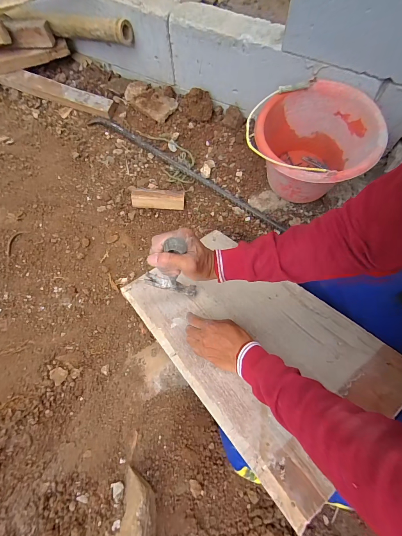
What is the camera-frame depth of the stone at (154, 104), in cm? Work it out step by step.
Opposite edges: (127, 85), (174, 112)
Real size across the line of sight ≈ 18.8 cm
Apparent size = √((174 − 127)² + (112 − 85)²) = 54 px
Focal length ≈ 270 px
Depth = focal length × real size / apparent size = 270 × 18.8 / 54 = 94.0 cm
